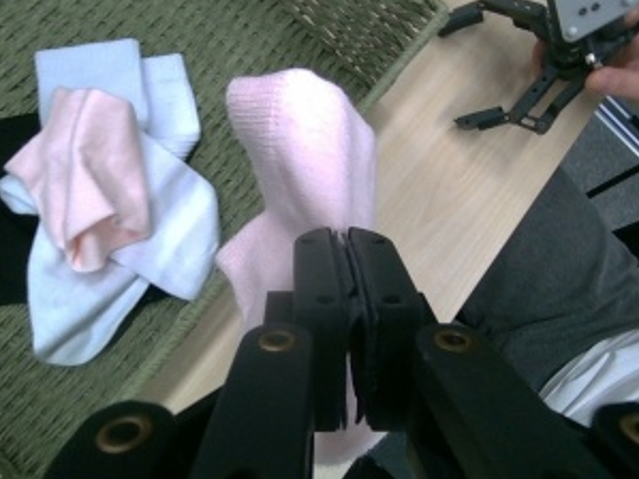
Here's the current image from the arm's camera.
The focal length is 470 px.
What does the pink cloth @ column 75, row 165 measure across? 73mm
